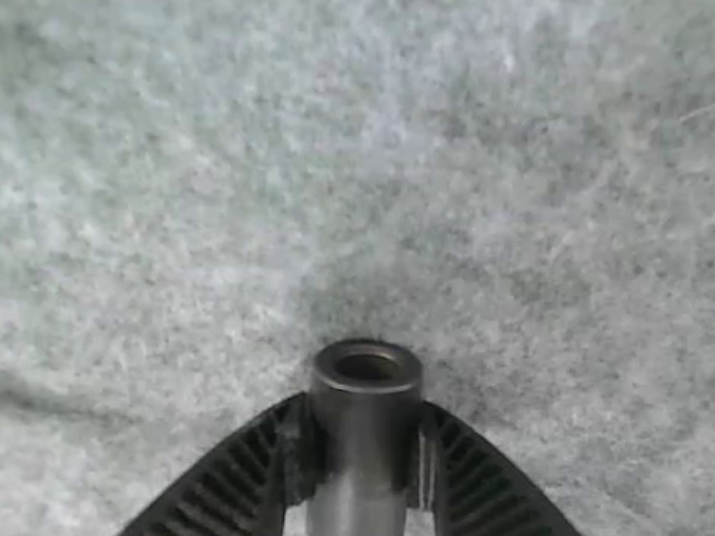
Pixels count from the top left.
Operator: distance from camera to pixel column 326, row 3, in metres? Format: JSON
Robot: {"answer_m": 0.100}
Operator: Distance of pixel column 440, row 451 from the lens, in metres? Format: JSON
Robot: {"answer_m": 0.107}
Operator: what is distance of pixel column 178, row 280 to the camera
(in metres) Format: JSON
Robot: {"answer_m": 0.117}
Operator: What's the distance to pixel column 212, row 99 from the camera position, in metres? Format: JSON
Robot: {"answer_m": 0.106}
